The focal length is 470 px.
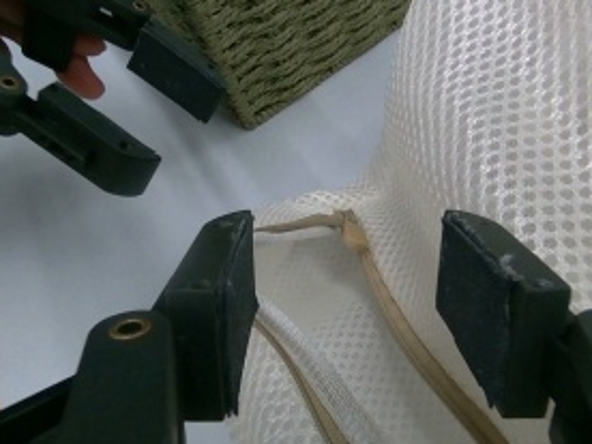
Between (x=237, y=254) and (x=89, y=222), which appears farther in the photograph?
(x=89, y=222)

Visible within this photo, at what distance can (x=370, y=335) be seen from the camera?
188 mm

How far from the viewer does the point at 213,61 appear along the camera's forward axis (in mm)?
234

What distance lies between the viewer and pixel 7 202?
30.5cm

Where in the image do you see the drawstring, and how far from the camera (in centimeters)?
[404,320], 17.4 centimeters

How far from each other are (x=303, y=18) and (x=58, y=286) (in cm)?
19.3

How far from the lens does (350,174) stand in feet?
0.80

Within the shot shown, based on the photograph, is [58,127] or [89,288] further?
[89,288]

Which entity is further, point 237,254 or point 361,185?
point 361,185

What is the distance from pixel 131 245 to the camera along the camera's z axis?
259 mm

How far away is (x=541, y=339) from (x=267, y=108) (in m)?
0.23

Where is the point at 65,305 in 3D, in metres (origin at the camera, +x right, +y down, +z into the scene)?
(-0.121, 0.044, 0.251)

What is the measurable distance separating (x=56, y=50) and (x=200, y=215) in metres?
0.10

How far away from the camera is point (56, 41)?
20.1cm

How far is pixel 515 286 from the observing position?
73 millimetres

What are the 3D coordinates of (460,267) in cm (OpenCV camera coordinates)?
(3.3, 0.9, 9.2)

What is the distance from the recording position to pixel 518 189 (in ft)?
0.40

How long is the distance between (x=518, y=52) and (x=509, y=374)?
0.11 meters
